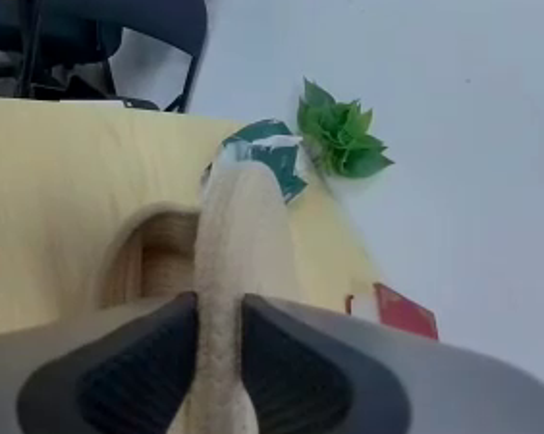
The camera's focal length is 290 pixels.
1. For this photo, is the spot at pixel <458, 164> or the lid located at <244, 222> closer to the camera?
The lid located at <244, 222>
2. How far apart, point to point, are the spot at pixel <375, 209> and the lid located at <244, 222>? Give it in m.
0.423 m
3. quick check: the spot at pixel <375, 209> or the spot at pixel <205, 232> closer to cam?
The spot at pixel <205, 232>
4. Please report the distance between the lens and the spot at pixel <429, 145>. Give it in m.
0.435 m
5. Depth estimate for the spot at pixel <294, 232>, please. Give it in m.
0.417 m
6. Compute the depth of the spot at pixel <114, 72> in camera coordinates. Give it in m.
1.103 m
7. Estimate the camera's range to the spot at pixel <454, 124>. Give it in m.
0.405 m
